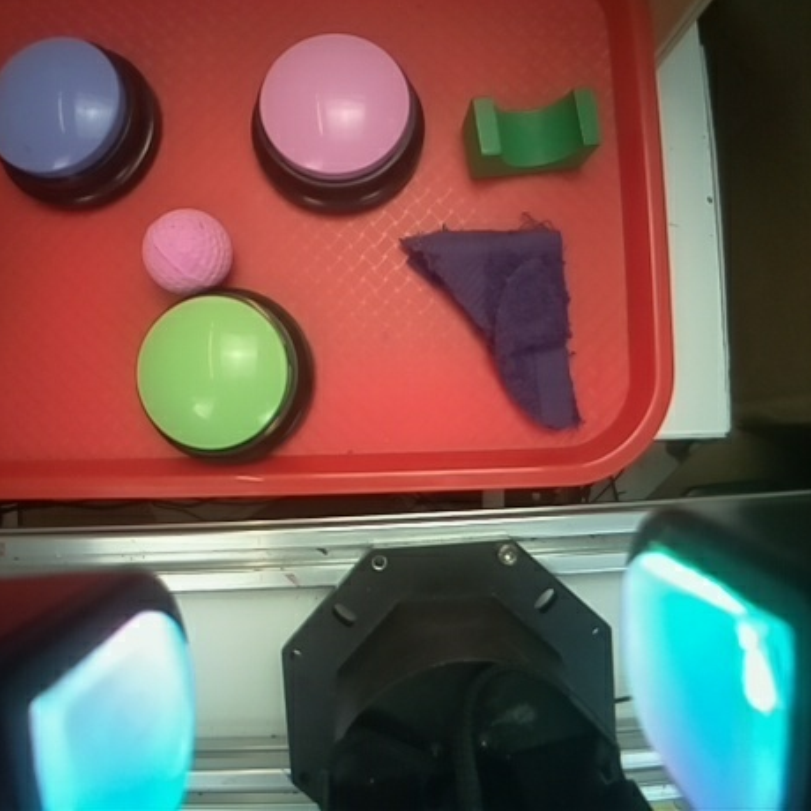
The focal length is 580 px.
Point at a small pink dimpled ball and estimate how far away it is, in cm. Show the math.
Position in the image: (191, 252)
Opposite edges: (141, 252), (231, 252)
Span in the image = 231 - 141 = 90 px
Physical span: about 4.0 cm
Depth = focal length * physical span / span in the image = 580 * 4.0 / 90 = 25.8 cm
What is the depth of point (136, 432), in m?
0.289
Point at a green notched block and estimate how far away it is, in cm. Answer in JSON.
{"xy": [533, 133], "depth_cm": 28.1}
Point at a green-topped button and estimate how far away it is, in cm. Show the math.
Position in the image: (219, 371)
Opposite edges: (138, 372), (309, 372)
Span in the image = 309 - 138 = 171 px
Physical span: about 7.7 cm
Depth = focal length * physical span / span in the image = 580 * 7.7 / 171 = 26.1 cm
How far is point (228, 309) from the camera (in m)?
0.260
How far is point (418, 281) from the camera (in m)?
0.292
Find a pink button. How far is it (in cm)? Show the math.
Position in the image: (334, 108)
Opposite edges: (277, 61), (395, 161)
Span in the image = sqrt((395 - 277)^2 + (161 - 61)^2) = 155 px
Physical span: about 7.1 cm
Depth = focal length * physical span / span in the image = 580 * 7.1 / 155 = 26.6 cm
